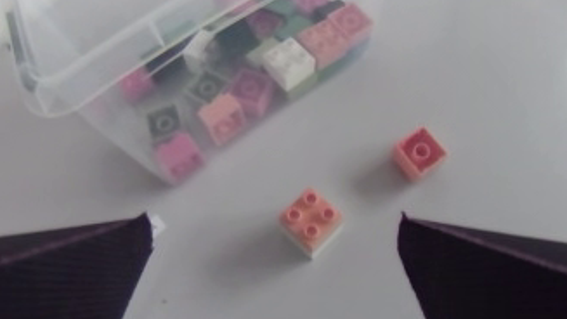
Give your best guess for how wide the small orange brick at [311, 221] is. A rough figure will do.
Around 3 centimeters

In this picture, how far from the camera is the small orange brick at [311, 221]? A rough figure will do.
Around 25 centimeters

